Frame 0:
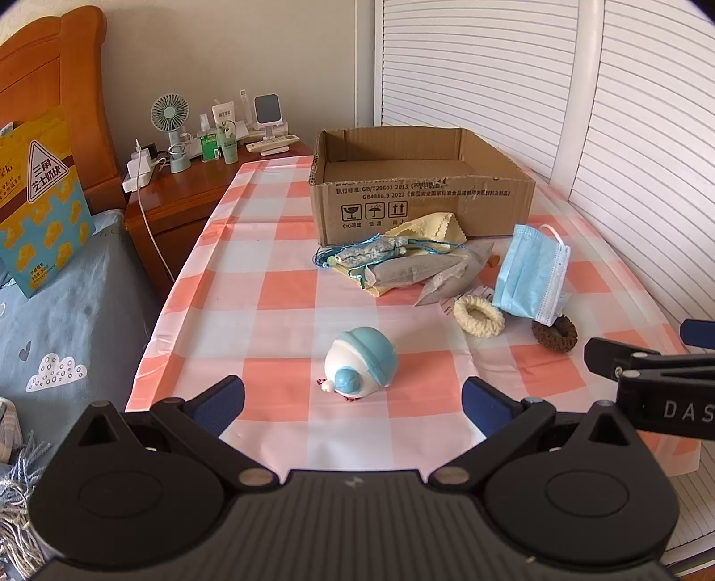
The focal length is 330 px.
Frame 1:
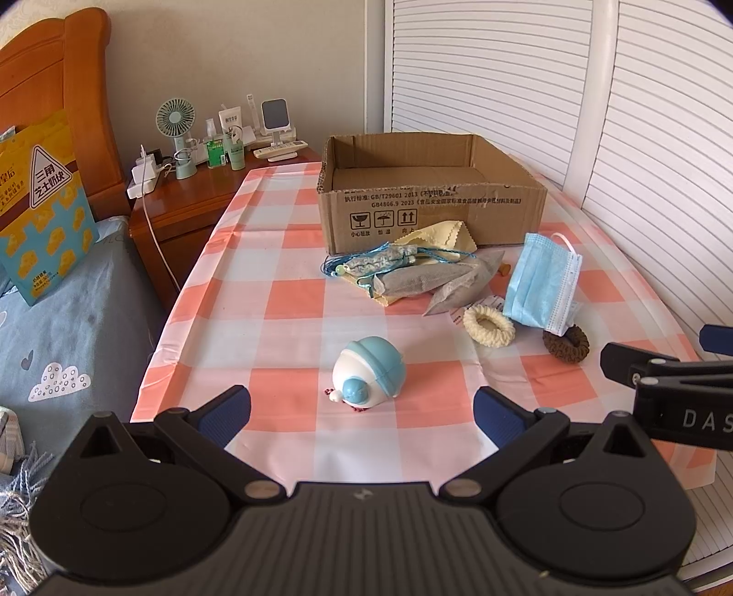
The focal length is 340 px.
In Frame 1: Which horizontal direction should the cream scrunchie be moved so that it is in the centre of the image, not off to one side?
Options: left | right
left
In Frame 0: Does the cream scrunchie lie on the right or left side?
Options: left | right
right
